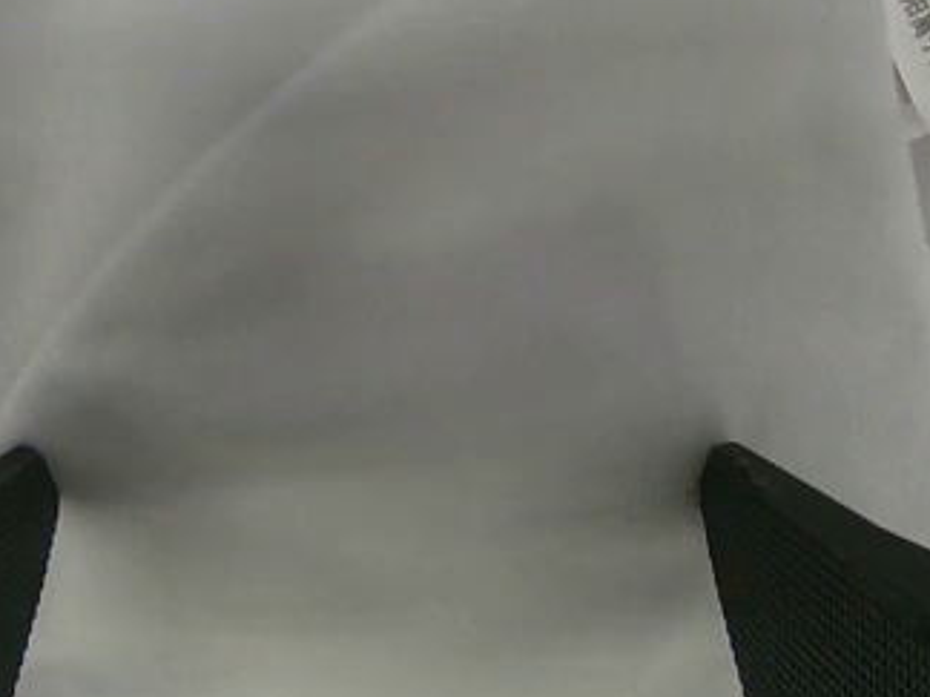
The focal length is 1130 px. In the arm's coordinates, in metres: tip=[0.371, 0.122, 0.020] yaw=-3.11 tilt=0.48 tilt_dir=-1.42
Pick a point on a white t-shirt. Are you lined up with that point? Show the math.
White t-shirt: at (297, 78)
Going straight down, the gripper lands at: (369, 476)
Error right in the picture ≈ -0.007 m
Error up in the picture ≈ 0.052 m
Picture right, in the arm's axes = (cos(yaw), sin(yaw)) = (cos(-3.11), sin(-3.11)) = (-1.000, -0.032)
Picture up, in the arm's axes = (-sin(yaw), cos(yaw)) = (0.032, -1.000)
Move = error right × picture right + error up × picture up = -0.007 × (-1.000, -0.032) + 0.052 × (0.032, -1.000) = (0.009, -0.052) m
New position = tip + move = (0.371, 0.122) + (0.009, -0.052) = (0.380, 0.070) m
Distance to move = √(0.009² + (-0.052)²) = 0.053 m
Lined up (within 0.02 m)? 0.053 ≥ 0.02, so no
